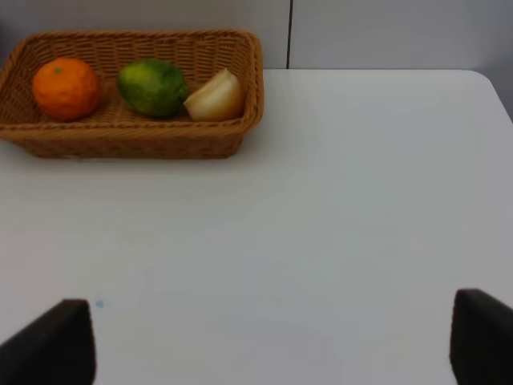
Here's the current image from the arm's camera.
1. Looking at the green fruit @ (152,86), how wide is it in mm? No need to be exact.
75
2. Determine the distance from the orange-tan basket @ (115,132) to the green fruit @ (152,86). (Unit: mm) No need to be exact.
82
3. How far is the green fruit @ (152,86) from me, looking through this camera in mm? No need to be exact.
534
